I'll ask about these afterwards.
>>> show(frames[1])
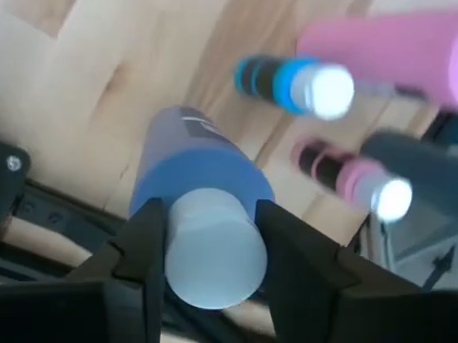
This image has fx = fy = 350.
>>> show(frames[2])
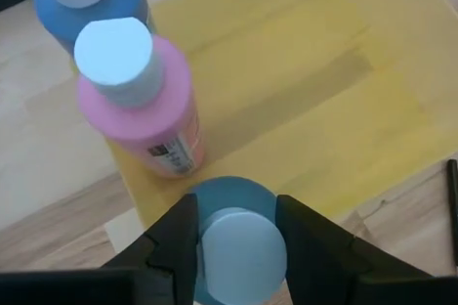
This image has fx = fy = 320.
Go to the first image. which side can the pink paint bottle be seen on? right
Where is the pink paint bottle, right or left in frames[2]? left
